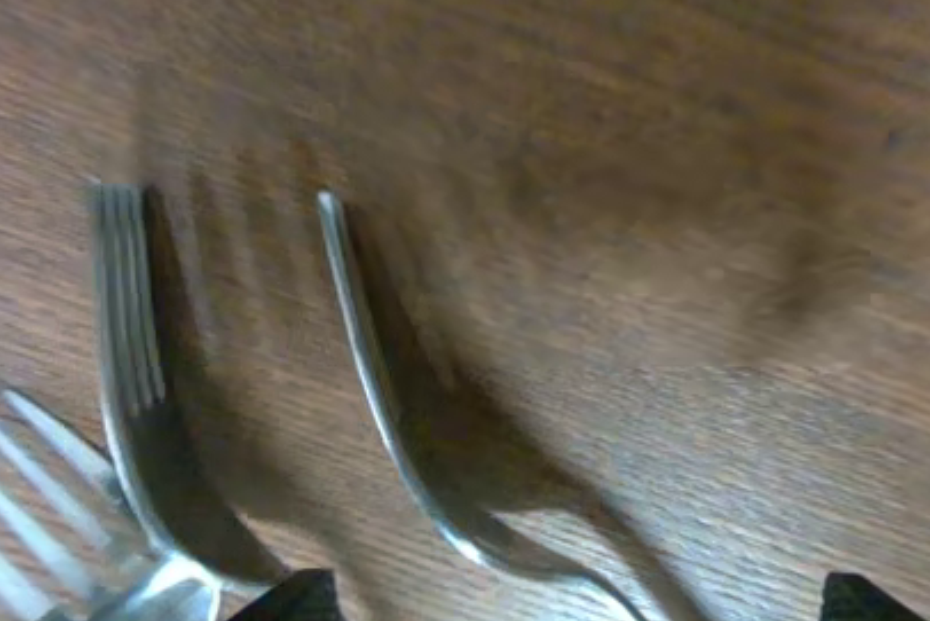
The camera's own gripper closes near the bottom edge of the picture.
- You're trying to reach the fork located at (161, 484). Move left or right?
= left
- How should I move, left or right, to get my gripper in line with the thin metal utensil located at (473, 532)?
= left
